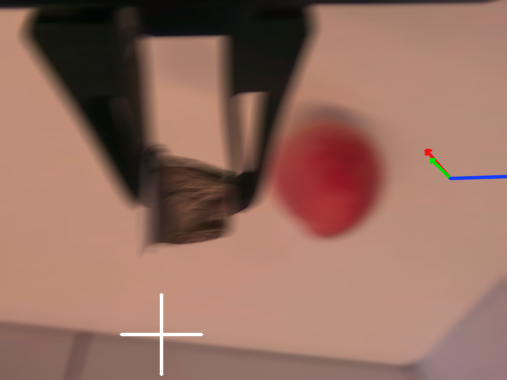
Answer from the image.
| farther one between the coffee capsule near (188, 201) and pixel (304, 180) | pixel (304, 180) |
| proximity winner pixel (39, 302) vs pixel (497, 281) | pixel (39, 302) |
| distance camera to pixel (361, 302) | 38 centimeters |
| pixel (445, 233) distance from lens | 34 centimeters |
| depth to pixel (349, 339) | 41 centimeters |
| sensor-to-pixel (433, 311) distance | 41 centimeters |
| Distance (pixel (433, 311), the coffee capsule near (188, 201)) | 39 centimeters |
